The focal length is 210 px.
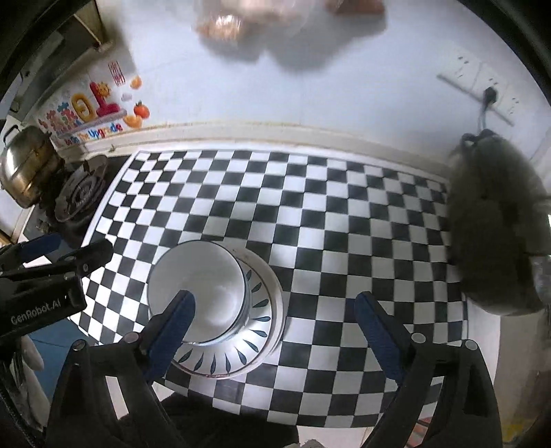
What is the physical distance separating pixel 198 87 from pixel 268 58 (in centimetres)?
17.0

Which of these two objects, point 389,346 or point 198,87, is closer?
point 389,346

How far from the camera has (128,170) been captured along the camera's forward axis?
0.45m

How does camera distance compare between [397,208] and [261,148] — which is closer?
[397,208]

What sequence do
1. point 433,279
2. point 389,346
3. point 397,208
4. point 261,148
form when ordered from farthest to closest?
point 261,148
point 397,208
point 433,279
point 389,346

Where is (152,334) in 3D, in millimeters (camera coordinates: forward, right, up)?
(73, -53, -44)

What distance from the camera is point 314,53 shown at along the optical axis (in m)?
0.26

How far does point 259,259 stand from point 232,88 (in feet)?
1.13

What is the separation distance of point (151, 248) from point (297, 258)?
26.2cm

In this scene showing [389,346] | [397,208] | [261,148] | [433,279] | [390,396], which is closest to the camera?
[389,346]

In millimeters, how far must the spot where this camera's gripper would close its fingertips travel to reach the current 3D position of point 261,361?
173

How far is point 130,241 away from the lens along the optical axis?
1.141ft

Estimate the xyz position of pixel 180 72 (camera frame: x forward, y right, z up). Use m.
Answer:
(0.322, -0.203, 0.341)

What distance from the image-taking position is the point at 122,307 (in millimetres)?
289

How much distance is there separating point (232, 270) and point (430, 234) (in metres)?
0.36

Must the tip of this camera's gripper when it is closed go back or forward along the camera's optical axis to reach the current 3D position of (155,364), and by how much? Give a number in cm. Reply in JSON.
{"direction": "back", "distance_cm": 6.4}

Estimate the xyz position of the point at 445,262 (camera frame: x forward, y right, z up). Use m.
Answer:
(0.298, 0.314, -0.056)

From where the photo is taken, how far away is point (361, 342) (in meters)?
0.26

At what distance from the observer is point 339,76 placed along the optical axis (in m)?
0.29

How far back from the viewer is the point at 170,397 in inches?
8.70

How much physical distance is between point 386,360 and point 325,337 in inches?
8.39

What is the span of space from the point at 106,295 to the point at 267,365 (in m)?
0.32

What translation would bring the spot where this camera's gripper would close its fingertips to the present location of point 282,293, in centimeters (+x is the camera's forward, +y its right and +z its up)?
(15.0, 0.8, -4.7)

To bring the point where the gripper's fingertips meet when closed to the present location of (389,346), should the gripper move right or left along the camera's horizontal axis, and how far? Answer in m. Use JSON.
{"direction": "right", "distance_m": 0.049}

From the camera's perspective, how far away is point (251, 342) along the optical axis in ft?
0.81

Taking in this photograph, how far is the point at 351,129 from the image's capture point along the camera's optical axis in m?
0.39
